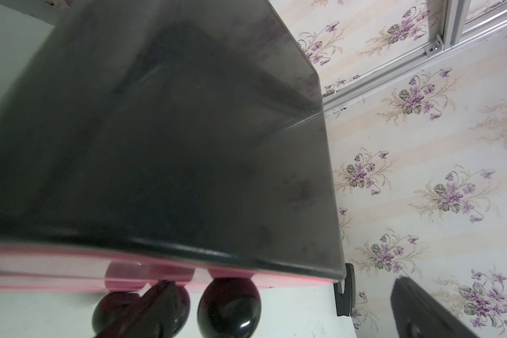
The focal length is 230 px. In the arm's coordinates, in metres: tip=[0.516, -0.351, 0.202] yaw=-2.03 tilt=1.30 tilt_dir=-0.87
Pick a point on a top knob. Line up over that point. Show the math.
Top knob: at (229, 312)
Where the gripper would land: (243, 294)
Gap right in the picture ~ -0.005 m
Gap up in the picture ~ -0.007 m
Picture right, in the arm's axes = (cos(yaw), sin(yaw)) = (cos(-2.03), sin(-2.03)) = (-0.443, -0.896)
Picture up, in the arm's axes = (-sin(yaw), cos(yaw)) = (0.896, -0.443)
Move = gap right * picture right + gap up * picture up = -0.005 * (-0.443, -0.896) + (-0.007) * (0.896, -0.443) = (-0.004, 0.008) m
Goal = tip + move = (0.516, -0.351) + (-0.004, 0.008) = (0.512, -0.343) m
Length of the move = sqrt((-0.004)**2 + 0.008**2) = 0.009 m
Lined up before moving (within 0.02 m)? 0.009 < 0.02, so yes
